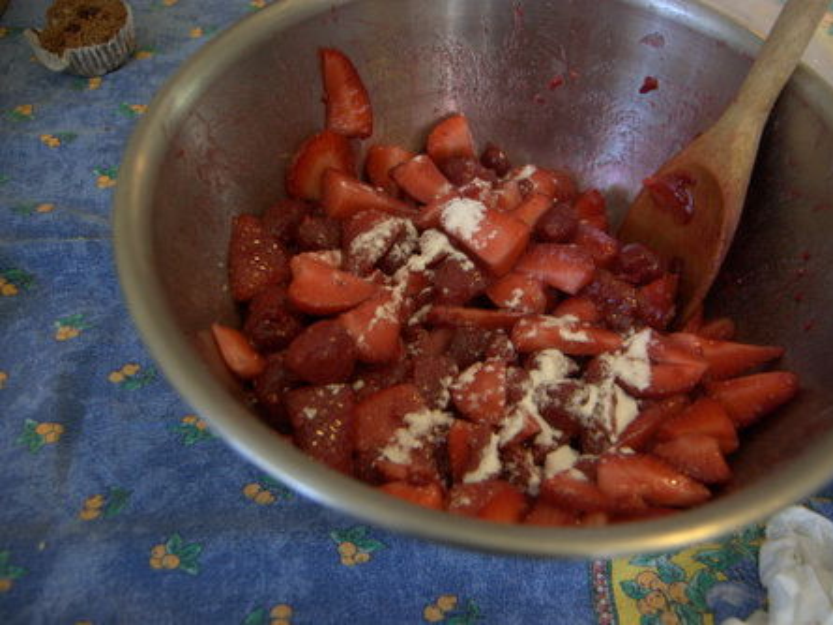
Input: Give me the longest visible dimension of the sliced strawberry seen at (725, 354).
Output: 35 mm, roughly.
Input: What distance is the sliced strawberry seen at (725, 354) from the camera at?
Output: Close to 263 mm.
